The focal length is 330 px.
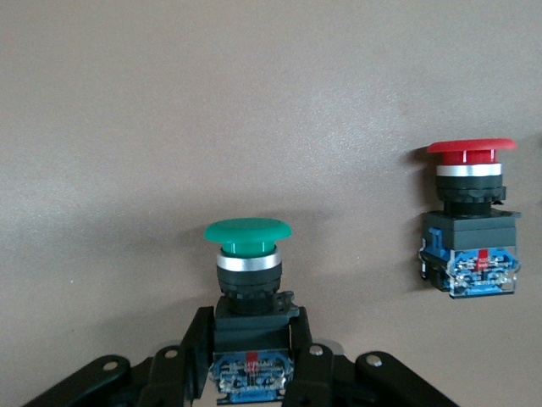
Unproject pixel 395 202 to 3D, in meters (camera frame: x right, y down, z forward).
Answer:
(0.068, -0.001, 0.182)

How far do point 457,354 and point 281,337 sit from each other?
120 mm

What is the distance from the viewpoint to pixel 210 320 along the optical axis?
0.149 m

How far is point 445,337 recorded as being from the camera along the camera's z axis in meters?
0.189

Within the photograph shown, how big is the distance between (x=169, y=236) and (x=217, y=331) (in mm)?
64

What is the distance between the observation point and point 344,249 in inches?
7.21

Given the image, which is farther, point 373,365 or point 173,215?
point 173,215

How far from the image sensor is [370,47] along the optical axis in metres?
0.176

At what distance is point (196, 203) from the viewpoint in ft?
0.587

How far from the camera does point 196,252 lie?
0.593 ft

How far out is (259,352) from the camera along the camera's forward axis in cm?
13.9

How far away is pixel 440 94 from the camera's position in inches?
7.05

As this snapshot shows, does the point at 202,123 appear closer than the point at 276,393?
No

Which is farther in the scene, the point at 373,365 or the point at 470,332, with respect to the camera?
the point at 470,332

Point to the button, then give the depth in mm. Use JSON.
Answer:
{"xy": [247, 255], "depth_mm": 139}

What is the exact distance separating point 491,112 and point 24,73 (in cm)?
25.4

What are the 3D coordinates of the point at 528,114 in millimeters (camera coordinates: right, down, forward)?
(143, -50, 182)

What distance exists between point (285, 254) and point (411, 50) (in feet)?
0.429
